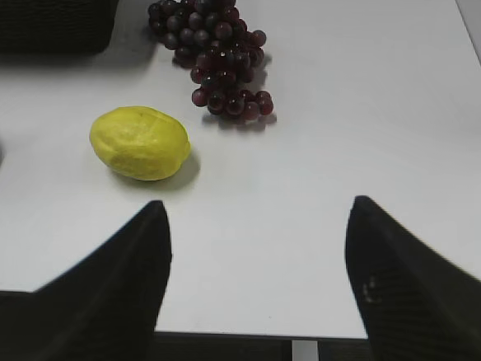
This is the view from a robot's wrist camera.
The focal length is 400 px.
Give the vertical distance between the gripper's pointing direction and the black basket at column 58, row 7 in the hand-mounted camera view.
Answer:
Move 3.2 centimetres up.
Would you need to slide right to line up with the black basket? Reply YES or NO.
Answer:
NO
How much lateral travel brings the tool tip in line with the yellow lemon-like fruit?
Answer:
For the yellow lemon-like fruit: 9.9 centimetres to the left.
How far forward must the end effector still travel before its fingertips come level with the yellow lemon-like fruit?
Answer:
Around 22.2 centimetres to go.
